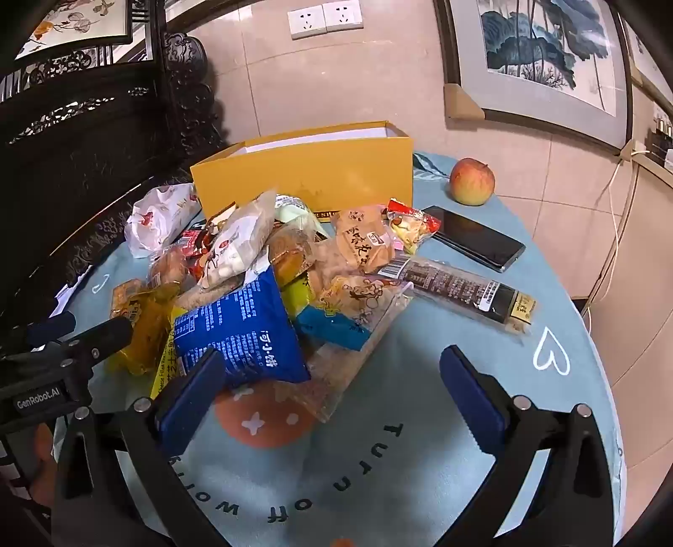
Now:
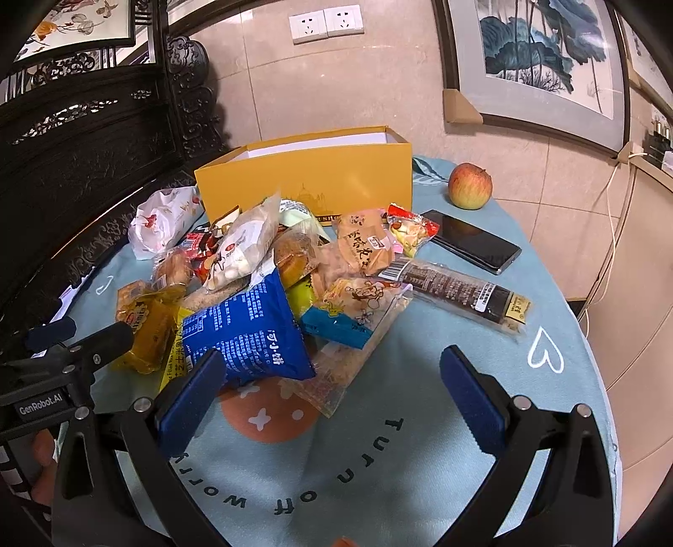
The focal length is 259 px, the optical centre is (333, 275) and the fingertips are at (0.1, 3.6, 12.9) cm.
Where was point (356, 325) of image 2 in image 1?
[353, 325]
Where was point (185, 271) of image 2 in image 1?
[180, 269]
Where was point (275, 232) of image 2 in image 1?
[270, 229]
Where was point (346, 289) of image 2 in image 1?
[344, 287]
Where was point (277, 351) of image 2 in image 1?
[270, 353]
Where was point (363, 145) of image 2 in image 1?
[362, 139]
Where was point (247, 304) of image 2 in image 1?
[239, 303]
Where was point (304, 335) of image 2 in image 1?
[299, 336]
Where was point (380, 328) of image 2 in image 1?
[379, 328]
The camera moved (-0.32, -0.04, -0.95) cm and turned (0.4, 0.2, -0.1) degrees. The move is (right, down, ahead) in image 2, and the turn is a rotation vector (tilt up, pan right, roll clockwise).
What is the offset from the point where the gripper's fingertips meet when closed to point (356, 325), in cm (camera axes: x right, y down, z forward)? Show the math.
Match in image 1: (353, 325)
Lens distortion: small
Corrected for the turn = (353, 325) rotated by (-0.4, -0.2, 0.1) degrees = (352, 327)
Disparity in x = 352 - 356 = -4 px, too small to triangulate
Depth by eye ≈ 17.6 cm
Right of the camera = (x - centre x) * depth / focal length = (356 - 333) * 17.6 / 259 = 1.6 cm
Down from the camera = (y - centre y) * depth / focal length = (325 - 275) * 17.6 / 259 = 3.4 cm
From the fingertips = (right, down, depth) - fingertips = (1.6, 3.4, 17.6) - (0.1, 3.6, 12.9) = (1.5, -0.2, 4.7) cm
Between the fingers? no
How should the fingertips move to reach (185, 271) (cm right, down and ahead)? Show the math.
Match in image 1: (180, 269)
Lens distortion: too large to triangulate
Depth by eye ≈ 28.6 cm
Right of the camera ≈ -18.5 cm
Down from the camera ≈ -0.5 cm
From the fingertips = (right, down, depth) - fingertips = (-18.5, -0.5, 28.6) - (0.1, 3.6, 12.9) = (-18.6, -4.1, 15.7) cm
Between the fingers? no
